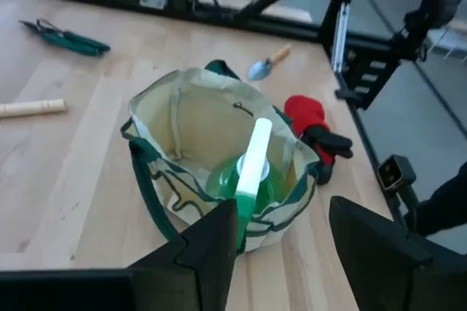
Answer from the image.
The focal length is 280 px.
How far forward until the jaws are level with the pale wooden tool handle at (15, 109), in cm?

approximately 28.6 cm

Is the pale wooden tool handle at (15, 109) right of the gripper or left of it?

left

